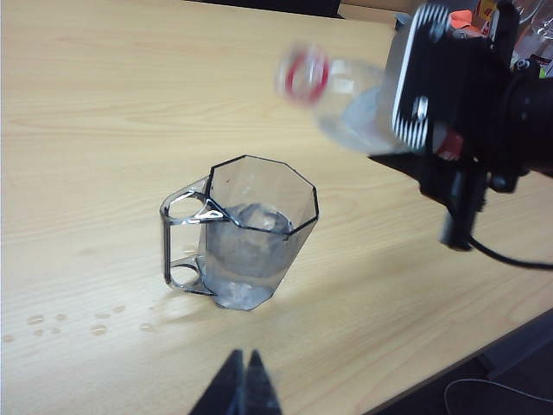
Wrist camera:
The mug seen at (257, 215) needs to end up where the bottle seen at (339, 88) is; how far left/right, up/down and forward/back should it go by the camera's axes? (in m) 0.059 m to the right, 0.086 m up, 0.065 m back
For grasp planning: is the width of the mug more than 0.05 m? Yes
